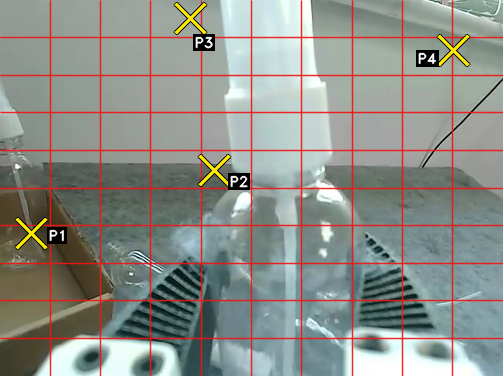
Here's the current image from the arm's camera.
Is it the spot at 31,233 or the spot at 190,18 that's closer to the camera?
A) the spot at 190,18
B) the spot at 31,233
B
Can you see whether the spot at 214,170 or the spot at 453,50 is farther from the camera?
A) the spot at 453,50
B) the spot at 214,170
A
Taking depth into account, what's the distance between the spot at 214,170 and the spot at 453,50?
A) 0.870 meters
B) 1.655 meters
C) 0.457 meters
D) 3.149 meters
C
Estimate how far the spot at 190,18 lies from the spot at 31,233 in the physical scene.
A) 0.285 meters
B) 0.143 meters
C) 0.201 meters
A
